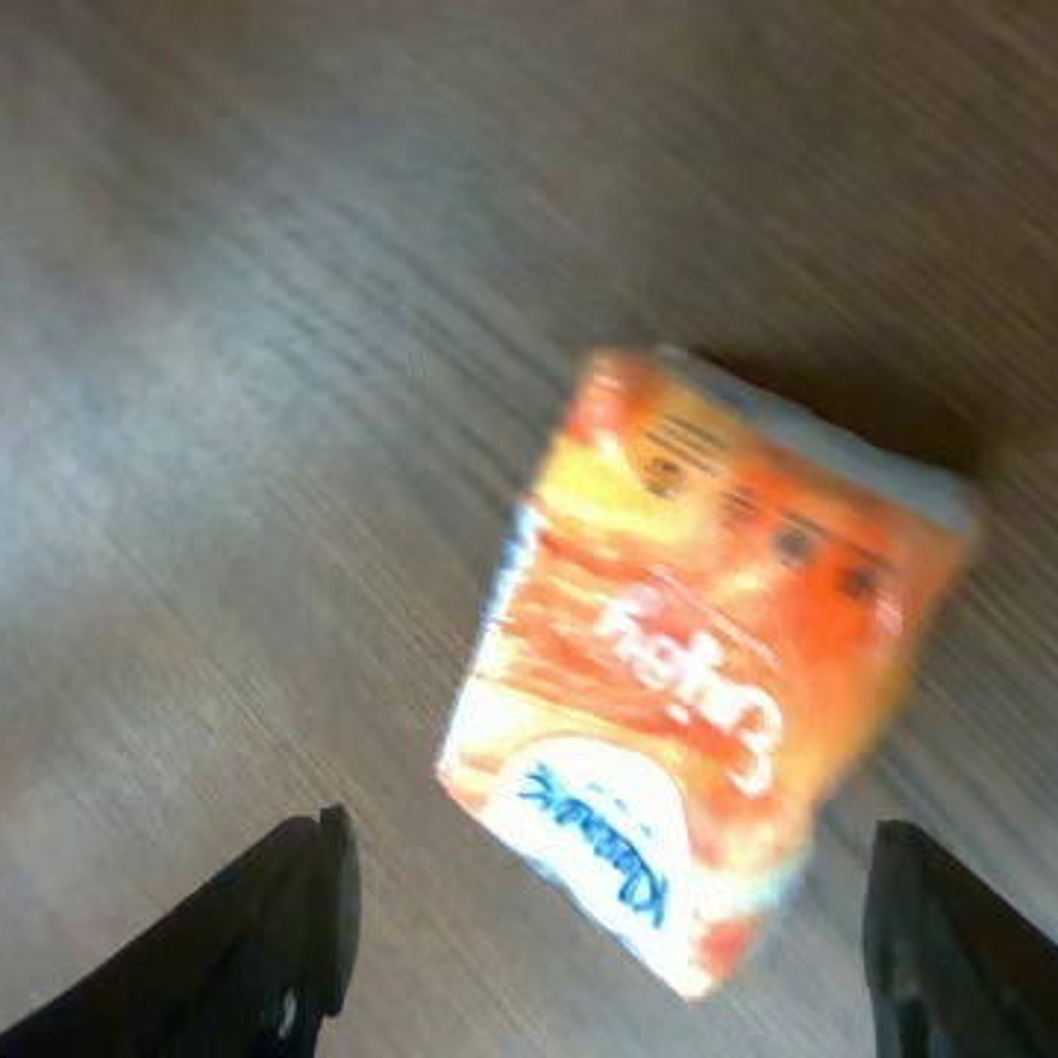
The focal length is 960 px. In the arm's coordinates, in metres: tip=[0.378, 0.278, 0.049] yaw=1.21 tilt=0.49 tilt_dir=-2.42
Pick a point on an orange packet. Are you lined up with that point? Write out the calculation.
Orange packet: at (733, 559)
Spot straight below the gripper: (673, 770)
Gap right in the picture ≈ 0.006 m
Gap up in the picture ≈ 0.027 m
Picture right, in the arm's axes = (cos(yaw), sin(yaw)) = (cos(1.21), sin(1.21)) = (0.353, 0.936)
Picture up, in the arm's axes = (-sin(yaw), cos(yaw)) = (-0.936, 0.353)
Move = gap right · picture right + gap up · picture up = 0.006 · (0.353, 0.936) + 0.027 · (-0.936, 0.353) = (-0.023, 0.015) m
New position = tip + move = (0.378, 0.278) + (-0.023, 0.015) = (0.355, 0.293) m
Length of the move = √((-0.023)² + 0.015²) = 0.027 m
Lined up (within 0.02 m)? 0.027 ≥ 0.02, so no
